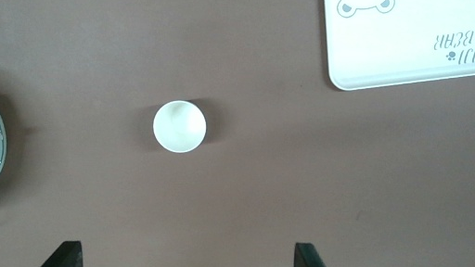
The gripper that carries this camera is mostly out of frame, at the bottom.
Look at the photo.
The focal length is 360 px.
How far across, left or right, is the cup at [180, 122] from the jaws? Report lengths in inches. 1.5 inches to the left
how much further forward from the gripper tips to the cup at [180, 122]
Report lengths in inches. 15.9 inches
